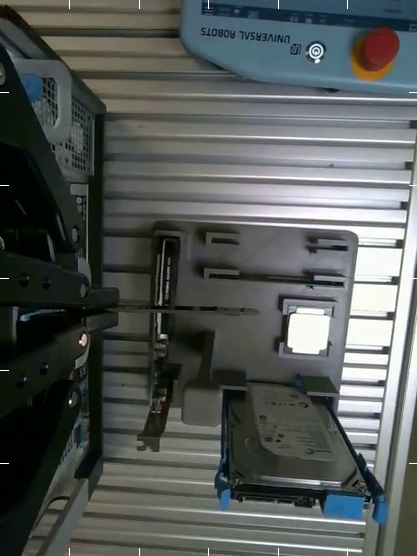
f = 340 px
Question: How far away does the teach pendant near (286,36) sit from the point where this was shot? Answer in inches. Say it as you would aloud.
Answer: Twelve inches

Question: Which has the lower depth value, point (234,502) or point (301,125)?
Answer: Point (301,125)

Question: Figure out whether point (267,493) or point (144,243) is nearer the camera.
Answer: Point (267,493)

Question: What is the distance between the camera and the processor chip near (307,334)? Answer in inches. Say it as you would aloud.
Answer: Fourteen inches

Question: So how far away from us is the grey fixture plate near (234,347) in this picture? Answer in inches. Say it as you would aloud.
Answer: Fifteen inches

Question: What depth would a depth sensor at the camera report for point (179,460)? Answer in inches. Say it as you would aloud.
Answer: Sixteen inches

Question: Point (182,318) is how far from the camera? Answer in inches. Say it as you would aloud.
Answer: Fifteen inches

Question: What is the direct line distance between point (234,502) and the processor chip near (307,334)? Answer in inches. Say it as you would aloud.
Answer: Ten inches

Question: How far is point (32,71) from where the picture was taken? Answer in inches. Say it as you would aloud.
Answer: Eight inches

